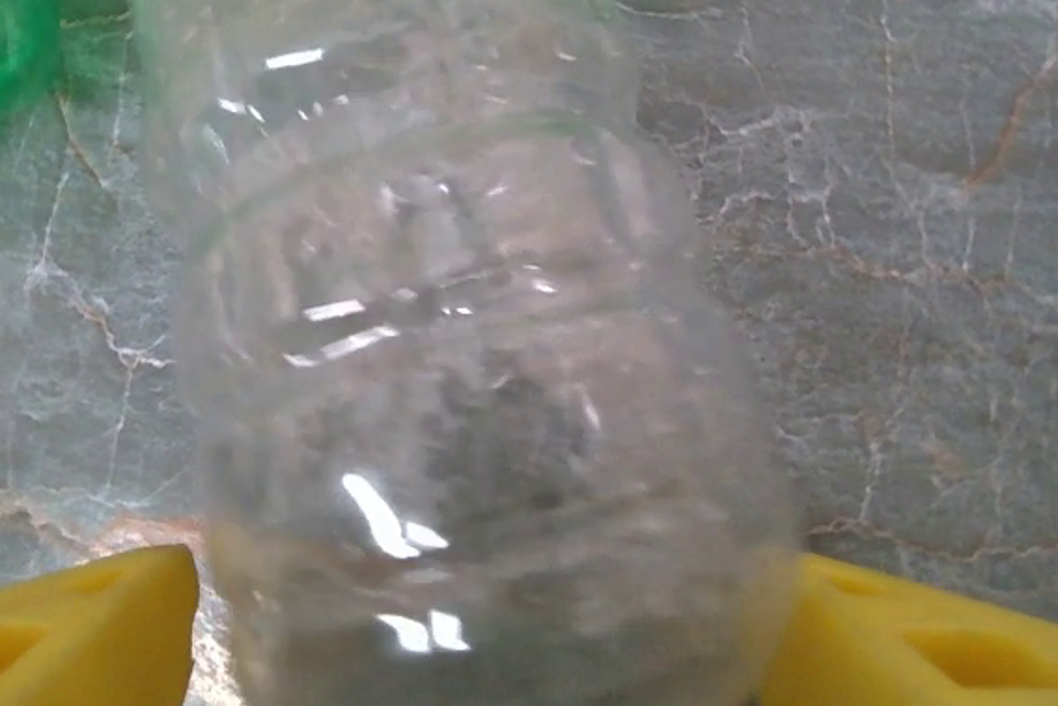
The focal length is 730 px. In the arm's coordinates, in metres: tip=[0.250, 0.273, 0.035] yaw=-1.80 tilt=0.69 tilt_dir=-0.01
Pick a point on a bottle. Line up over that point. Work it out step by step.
Bottle: at (502, 536)
Where the gripper would land: (473, 582)
Offset right in the picture ≈ 0.007 m
Offset up in the picture ≈ 0.007 m
Picture right, in the arm's axes = (cos(yaw), sin(yaw)) = (cos(-1.80), sin(-1.80)) = (-0.227, -0.974)
Picture up, in the arm's axes = (-sin(yaw), cos(yaw)) = (0.974, -0.227)
Move = offset right × picture right + offset up × picture up = 0.007 × (-0.227, -0.974) + 0.007 × (0.974, -0.227) = (0.005, -0.008) m
New position = tip + move = (0.250, 0.273) + (0.005, -0.008) = (0.255, 0.265) m
Length of the move = √(0.005² + (-0.008)²) = 0.009 m
Lined up to begin with (within 0.02 m)? 0.009 < 0.02, so yes
